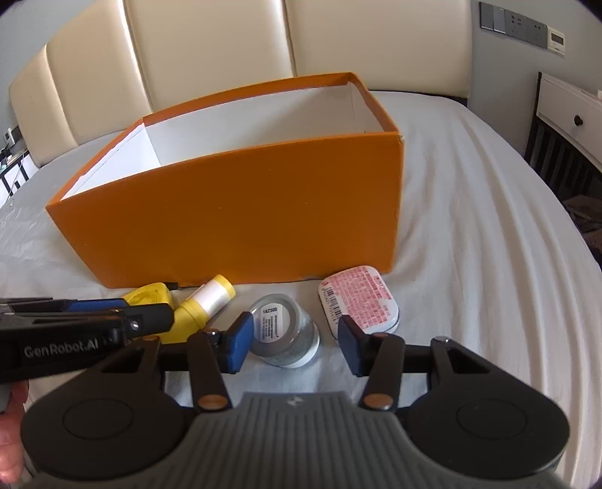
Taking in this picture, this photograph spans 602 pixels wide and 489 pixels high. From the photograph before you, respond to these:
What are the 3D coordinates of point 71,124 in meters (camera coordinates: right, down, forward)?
(-0.908, -0.517, 0.771)

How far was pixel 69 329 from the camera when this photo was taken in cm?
7.9

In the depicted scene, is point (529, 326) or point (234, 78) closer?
point (529, 326)

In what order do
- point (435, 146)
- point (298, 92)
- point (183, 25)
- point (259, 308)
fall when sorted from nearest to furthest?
point (259, 308), point (298, 92), point (435, 146), point (183, 25)

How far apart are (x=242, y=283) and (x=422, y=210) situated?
186 millimetres

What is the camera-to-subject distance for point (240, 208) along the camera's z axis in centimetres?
17.5

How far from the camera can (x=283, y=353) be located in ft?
0.420

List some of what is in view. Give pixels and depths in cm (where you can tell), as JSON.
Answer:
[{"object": "glass jar", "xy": [284, 331]}, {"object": "pink-printed tin", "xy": [358, 299], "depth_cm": 18.3}]

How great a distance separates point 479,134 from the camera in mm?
384

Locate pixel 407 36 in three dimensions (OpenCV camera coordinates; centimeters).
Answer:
(26.2, -51.4, 48.2)

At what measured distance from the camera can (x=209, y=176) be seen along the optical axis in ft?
0.520

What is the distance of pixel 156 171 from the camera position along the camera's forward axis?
15.5 centimetres

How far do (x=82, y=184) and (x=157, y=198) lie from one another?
14.6cm

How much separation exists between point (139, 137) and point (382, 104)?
0.474 metres

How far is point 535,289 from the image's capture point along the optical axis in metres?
0.168

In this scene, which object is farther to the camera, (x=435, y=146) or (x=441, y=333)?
(x=435, y=146)

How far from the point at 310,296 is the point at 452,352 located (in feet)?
0.461

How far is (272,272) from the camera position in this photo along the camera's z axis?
0.718 feet
